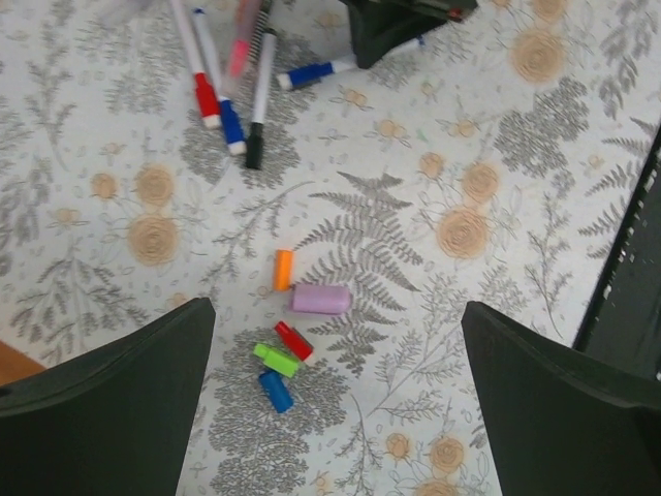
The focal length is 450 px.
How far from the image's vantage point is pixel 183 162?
1.125ft

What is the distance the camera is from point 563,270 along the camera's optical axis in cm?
33.8

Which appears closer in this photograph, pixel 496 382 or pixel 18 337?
pixel 496 382

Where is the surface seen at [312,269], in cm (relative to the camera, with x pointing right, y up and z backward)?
(-1.4, -1.6, -34.3)

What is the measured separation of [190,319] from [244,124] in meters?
0.243

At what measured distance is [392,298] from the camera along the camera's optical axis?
0.342 meters

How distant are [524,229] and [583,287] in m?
0.065

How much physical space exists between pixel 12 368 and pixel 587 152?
46.0cm

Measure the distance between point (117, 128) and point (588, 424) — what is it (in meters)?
0.361

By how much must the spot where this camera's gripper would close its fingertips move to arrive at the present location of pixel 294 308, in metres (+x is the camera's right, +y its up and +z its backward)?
(-0.029, -0.024, -0.174)

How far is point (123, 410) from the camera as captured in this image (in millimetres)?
90

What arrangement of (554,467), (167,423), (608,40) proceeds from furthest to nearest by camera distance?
(608,40) > (167,423) > (554,467)

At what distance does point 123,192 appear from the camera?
345mm

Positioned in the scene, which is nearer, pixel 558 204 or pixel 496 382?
pixel 496 382

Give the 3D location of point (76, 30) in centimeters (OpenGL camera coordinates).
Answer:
(-19.2, 16.5, -34.2)

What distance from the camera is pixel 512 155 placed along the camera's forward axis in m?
0.336

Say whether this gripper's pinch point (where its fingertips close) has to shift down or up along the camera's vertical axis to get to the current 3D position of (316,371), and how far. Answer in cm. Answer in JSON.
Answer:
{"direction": "down", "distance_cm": 7.6}

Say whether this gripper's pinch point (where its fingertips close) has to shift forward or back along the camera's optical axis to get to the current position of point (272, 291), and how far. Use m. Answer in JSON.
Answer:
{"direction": "forward", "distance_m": 0.195}

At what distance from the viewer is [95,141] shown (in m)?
0.344

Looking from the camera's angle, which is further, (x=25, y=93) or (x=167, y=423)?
(x=25, y=93)

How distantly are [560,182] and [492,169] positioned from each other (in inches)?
2.13

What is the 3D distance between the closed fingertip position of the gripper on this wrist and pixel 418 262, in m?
0.202

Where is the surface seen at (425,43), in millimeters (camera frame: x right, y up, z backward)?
(72, 155, -336)

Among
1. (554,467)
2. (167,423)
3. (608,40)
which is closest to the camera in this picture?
(554,467)

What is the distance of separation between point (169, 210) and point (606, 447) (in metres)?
0.329

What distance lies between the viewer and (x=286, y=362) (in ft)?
1.090

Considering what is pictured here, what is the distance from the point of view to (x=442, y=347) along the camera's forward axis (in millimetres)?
342
